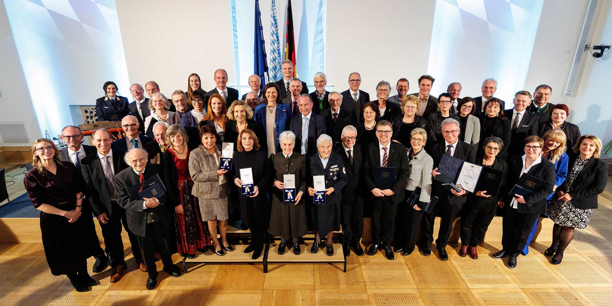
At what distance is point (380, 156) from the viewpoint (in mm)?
3016

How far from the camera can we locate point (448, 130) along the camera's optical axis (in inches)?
116

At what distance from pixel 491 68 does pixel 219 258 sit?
6.85 metres

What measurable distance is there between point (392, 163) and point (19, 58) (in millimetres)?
8060

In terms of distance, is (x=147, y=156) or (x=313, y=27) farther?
(x=313, y=27)

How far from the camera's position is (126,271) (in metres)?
3.17

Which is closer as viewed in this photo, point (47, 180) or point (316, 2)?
point (47, 180)

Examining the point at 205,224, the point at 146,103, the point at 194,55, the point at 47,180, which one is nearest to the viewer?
the point at 47,180

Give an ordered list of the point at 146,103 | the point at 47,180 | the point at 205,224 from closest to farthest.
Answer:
the point at 47,180 → the point at 205,224 → the point at 146,103

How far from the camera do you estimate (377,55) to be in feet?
18.9

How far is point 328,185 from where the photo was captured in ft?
9.34

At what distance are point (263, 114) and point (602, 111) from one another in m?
7.28

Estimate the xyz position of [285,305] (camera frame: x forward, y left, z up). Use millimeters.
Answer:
(2680, 207, -1556)

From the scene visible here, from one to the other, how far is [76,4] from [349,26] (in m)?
5.96

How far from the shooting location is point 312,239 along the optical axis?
3.46 meters

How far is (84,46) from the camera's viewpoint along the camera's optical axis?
5875mm

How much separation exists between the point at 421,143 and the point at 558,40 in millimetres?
5217

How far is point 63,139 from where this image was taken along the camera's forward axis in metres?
2.79

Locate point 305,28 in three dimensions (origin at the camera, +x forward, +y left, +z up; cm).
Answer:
(614, 0, 291)

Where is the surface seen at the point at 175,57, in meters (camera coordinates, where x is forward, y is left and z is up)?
(5.73, 2.85, 2.09)

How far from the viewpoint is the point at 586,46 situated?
549 cm

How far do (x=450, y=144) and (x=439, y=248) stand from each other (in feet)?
4.60

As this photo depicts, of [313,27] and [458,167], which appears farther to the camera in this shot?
[313,27]
